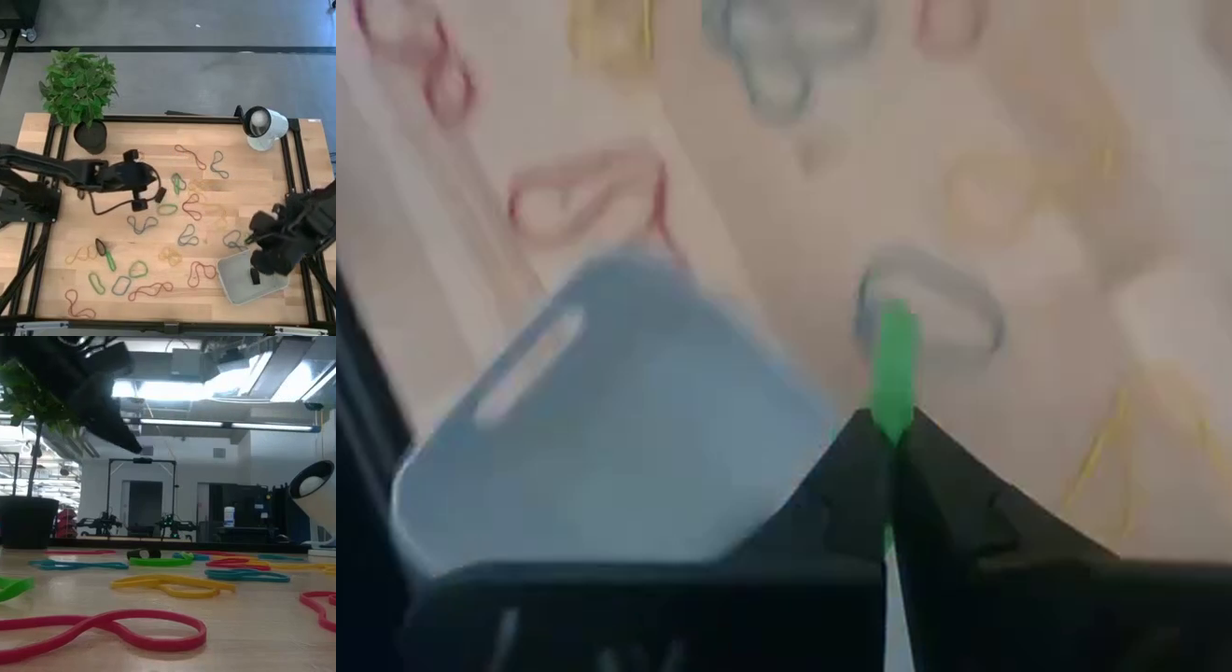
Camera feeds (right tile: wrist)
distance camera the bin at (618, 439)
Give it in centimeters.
Maybe 29.6cm.
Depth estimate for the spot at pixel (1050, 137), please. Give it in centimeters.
Its depth is about 26.9cm.
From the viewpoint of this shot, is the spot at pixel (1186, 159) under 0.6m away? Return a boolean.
true
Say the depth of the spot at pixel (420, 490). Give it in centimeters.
23.2cm.
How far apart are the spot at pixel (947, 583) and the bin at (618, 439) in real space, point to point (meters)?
Estimated: 0.251m.
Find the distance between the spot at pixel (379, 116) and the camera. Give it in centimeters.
I'd say 32.6cm.
